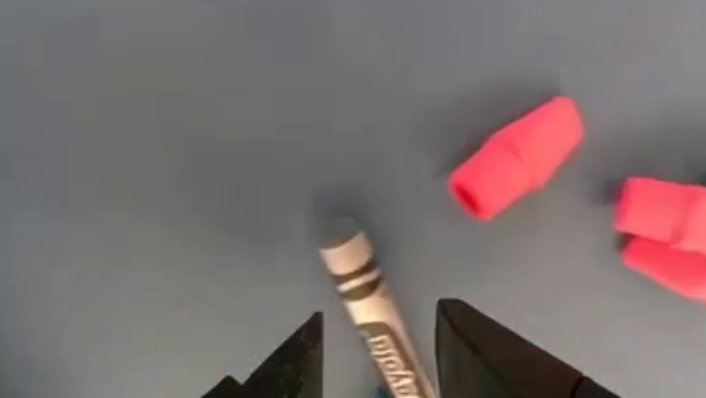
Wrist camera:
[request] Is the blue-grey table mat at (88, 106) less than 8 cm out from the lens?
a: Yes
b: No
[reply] b: No
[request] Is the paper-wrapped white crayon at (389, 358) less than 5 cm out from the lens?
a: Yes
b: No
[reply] b: No
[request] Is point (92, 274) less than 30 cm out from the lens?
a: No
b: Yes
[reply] b: Yes
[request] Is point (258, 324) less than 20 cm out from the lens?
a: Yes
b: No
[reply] a: Yes
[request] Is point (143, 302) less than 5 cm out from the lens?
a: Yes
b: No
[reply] b: No
